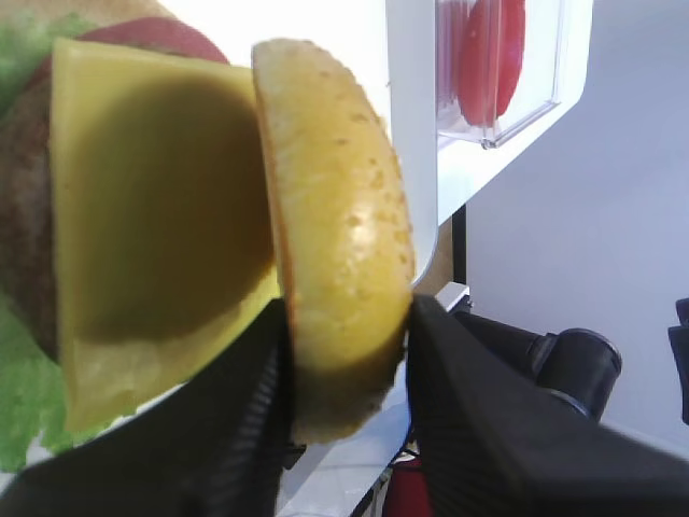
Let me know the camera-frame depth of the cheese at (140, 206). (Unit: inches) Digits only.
4.9
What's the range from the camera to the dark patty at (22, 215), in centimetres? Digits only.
11.2
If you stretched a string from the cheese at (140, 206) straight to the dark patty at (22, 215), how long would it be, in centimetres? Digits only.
2.4
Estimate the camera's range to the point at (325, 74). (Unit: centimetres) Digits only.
10.2
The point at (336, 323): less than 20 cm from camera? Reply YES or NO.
YES
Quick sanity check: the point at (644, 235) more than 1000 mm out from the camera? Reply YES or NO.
YES
